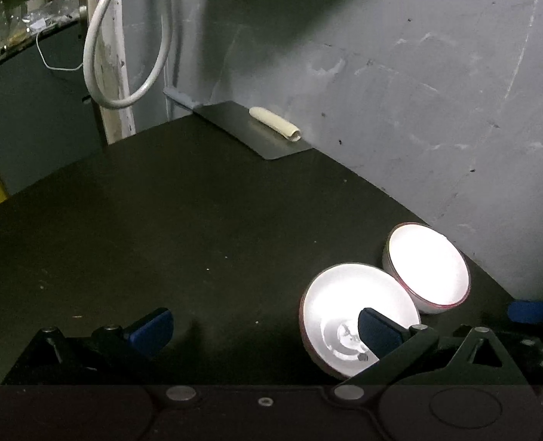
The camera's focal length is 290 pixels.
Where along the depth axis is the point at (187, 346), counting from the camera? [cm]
18.2 cm
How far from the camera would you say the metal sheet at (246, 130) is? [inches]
15.4 in
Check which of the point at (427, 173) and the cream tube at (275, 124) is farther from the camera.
the cream tube at (275, 124)
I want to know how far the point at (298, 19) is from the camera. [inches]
11.7 in
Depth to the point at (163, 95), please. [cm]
60.4 cm
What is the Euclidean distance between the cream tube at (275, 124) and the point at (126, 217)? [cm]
23.9 cm
